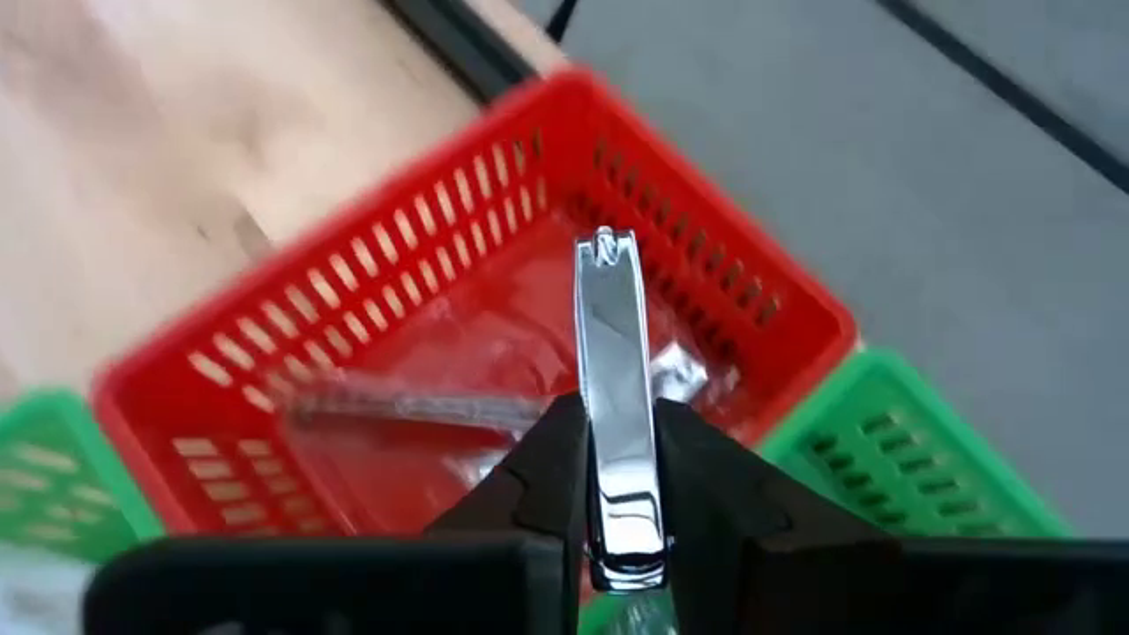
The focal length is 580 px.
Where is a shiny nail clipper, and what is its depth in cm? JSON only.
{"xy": [613, 415], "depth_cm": 9.6}
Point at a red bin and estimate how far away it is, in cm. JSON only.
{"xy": [741, 291], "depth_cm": 16.7}
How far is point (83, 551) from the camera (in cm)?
16.5
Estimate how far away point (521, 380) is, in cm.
19.1
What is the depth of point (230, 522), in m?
0.134
